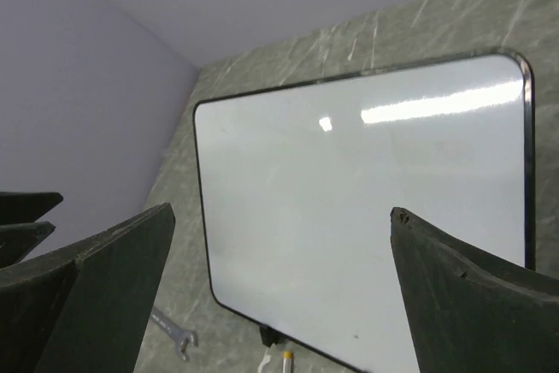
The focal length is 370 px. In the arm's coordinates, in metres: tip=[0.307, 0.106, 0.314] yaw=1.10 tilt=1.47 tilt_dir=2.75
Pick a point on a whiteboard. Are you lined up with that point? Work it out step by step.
Whiteboard: at (323, 152)
Going straight down, the gripper lands at: (492, 322)
Offset right in the picture ≈ -0.078 m
Offset up in the picture ≈ 0.147 m
Picture right, in the arm's axes = (cos(yaw), sin(yaw)) = (cos(1.10), sin(1.10)) = (0.454, 0.891)
Picture up, in the arm's axes = (-sin(yaw), cos(yaw)) = (-0.891, 0.454)
Move = offset right × picture right + offset up × picture up = -0.078 × (0.454, 0.891) + 0.147 × (-0.891, 0.454) = (-0.166, -0.003) m
Goal = tip + move = (0.307, 0.106) + (-0.166, -0.003) = (0.141, 0.103) m
Length of the move = √((-0.166)² + (-0.003)²) = 0.166 m
Lined up (within 0.02 m)? 0.166 ≥ 0.02, so no
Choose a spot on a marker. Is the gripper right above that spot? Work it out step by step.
Marker: at (288, 353)
Going straight down, the gripper lands at: (492, 322)
Offset right in the picture ≈ -0.245 m
Offset up in the picture ≈ -0.009 m
Picture right, in the arm's axes = (cos(yaw), sin(yaw)) = (cos(1.10), sin(1.10)) = (0.454, 0.891)
Picture up, in the arm's axes = (-sin(yaw), cos(yaw)) = (-0.891, 0.454)
Move = offset right × picture right + offset up × picture up = -0.245 × (0.454, 0.891) + (-0.009) × (-0.891, 0.454) = (-0.103, -0.222) m
Goal = tip + move = (0.307, 0.106) + (-0.103, -0.222) = (0.204, -0.116) m
Length of the move = √((-0.103)² + (-0.222)²) = 0.245 m
Lined up (within 0.02 m)? 0.245 ≥ 0.02, so no
